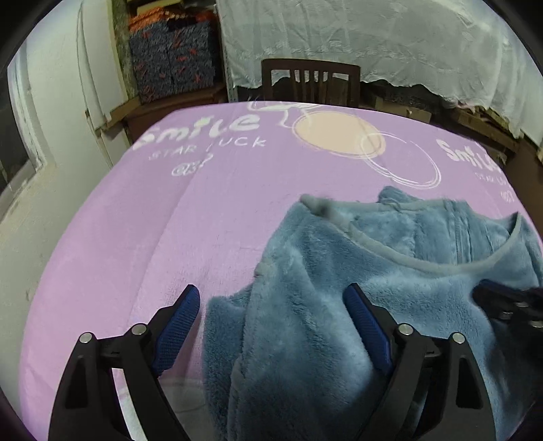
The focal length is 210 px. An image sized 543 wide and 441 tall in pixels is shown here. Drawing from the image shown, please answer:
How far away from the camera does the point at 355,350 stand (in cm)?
7.0

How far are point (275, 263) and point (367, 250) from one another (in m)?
0.052

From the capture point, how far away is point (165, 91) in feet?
2.802

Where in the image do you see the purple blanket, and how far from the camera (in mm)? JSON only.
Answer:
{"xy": [170, 221], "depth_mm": 185}

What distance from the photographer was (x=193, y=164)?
0.246m

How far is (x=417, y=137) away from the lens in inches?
12.11

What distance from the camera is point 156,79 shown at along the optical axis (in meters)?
0.792

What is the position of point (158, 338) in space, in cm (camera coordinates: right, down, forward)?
(-4.5, 4.2, 6.5)

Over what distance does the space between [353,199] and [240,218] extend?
114mm

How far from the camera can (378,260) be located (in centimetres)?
10.5

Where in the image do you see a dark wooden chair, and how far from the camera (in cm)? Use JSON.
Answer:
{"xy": [311, 81], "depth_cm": 58.7}

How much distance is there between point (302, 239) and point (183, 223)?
0.123 m

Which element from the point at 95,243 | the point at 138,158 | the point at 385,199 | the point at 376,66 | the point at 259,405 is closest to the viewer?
the point at 259,405

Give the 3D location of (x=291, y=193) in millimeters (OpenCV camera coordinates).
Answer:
(18, -36, 205)

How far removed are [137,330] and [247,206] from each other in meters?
0.148

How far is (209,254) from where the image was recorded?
16.1 centimetres

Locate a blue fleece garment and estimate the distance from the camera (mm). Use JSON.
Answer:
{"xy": [305, 254], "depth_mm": 106}

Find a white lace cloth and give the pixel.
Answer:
(373, 41)

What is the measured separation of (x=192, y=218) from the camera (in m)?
0.185

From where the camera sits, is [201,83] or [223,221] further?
[201,83]

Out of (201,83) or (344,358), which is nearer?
(344,358)
